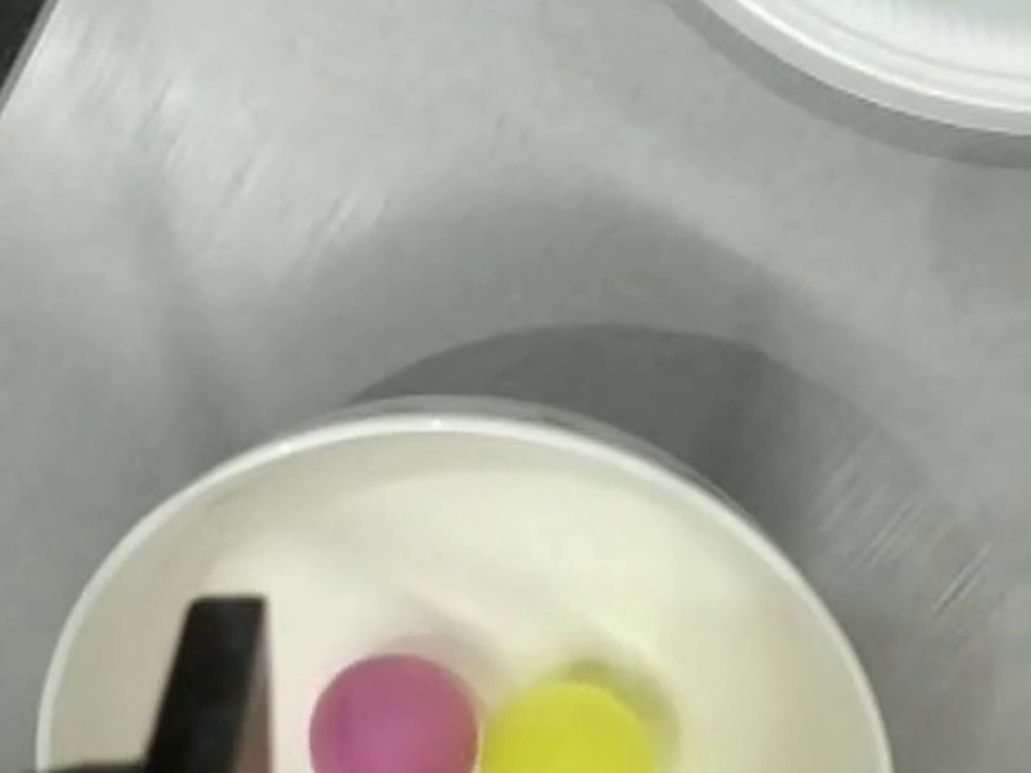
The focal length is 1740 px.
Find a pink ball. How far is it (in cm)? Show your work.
Pixel: (391, 715)
Edge pixels: (310, 738), (476, 738)
Span in pixels = 476 - 310 = 166 px
Real span: about 3.9 cm
Distance from the camera = focal length * real span / span in pixels = 1740 * 3.9 / 166 = 40.9 cm
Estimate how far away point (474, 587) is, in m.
0.404
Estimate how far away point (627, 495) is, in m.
0.376
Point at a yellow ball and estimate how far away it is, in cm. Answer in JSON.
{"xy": [568, 755], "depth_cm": 39.3}
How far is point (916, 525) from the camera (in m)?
0.401
